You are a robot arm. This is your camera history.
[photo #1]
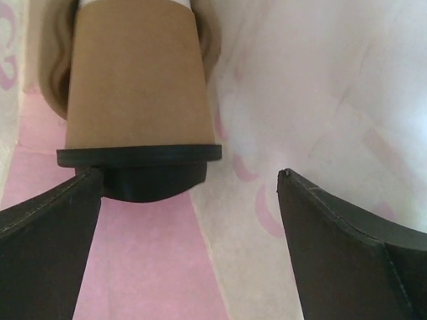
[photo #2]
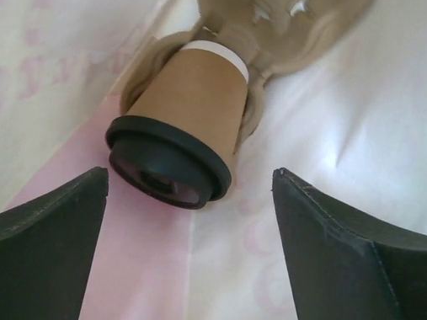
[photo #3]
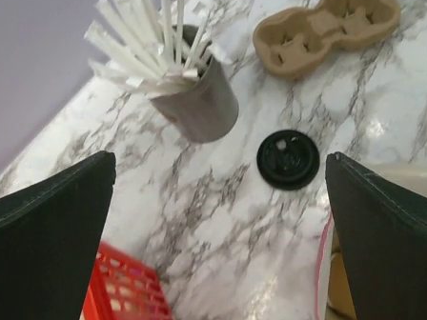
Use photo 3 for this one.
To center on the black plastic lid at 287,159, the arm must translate right.
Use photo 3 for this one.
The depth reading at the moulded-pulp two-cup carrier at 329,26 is 54.9 cm.
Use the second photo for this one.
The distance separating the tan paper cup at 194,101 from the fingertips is 8.0 cm.
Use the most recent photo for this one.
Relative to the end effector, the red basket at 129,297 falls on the left.
